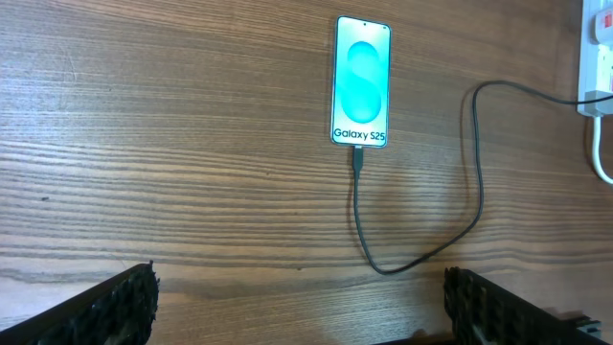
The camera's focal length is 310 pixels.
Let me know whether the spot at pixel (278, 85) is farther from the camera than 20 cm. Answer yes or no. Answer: Yes.
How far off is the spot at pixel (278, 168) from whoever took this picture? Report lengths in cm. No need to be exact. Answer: It's about 33 cm away.
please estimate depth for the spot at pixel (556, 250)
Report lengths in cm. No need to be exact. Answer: About 47 cm.
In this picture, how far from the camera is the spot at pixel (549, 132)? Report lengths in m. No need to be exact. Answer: Around 0.46 m.
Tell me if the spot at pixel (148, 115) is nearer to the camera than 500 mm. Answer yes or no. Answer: Yes.
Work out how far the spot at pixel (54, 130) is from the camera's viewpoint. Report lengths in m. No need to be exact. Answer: The camera is 0.27 m from the spot at pixel (54, 130).
